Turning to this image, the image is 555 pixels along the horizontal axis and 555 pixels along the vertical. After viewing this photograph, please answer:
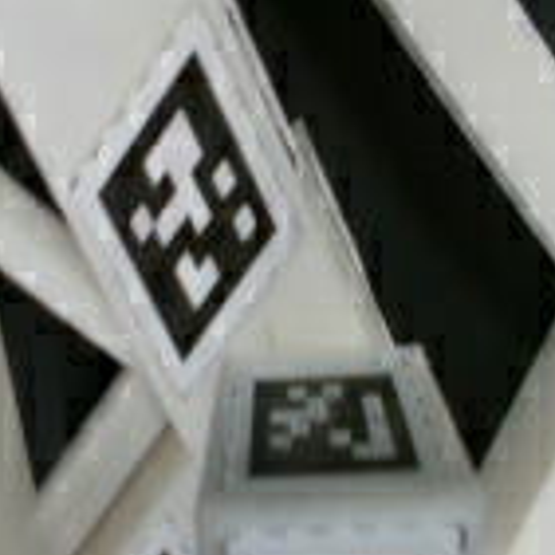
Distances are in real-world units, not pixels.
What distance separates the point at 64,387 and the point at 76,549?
0.075m

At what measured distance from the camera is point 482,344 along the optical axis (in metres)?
0.203

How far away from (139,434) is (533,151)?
0.357ft

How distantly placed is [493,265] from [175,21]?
0.129m

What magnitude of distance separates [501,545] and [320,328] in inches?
3.91

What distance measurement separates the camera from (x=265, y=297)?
114mm

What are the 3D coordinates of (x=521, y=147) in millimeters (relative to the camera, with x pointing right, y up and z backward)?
(64, 19, -164)

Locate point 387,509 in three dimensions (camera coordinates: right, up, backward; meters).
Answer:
(0.011, -0.014, -0.063)

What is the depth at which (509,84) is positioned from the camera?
0.161 metres

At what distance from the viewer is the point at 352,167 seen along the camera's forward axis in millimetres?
194

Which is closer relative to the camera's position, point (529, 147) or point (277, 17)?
point (529, 147)

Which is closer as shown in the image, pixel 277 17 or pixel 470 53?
pixel 470 53

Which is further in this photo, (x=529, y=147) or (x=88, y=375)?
(x=88, y=375)

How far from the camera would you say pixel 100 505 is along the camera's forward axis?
13.5cm

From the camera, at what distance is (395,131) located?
0.631 ft

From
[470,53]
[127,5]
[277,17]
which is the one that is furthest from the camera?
[277,17]

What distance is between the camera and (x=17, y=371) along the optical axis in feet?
0.667

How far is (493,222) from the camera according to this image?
19.7 cm

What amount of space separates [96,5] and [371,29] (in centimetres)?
10.1

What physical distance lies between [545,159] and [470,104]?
0.022m

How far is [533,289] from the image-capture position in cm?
20.0

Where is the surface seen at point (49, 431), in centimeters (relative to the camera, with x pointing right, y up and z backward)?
(-7.5, -2.9, -20.7)

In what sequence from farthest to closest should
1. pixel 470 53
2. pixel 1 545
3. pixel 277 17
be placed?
pixel 277 17 > pixel 470 53 > pixel 1 545
